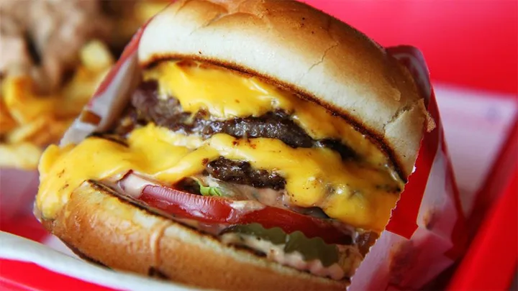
depth to the tomato slice @ (239, 214)	10 inches
the beef patty @ (234, 126)–the tomato slice @ (239, 214) distance	1 inch
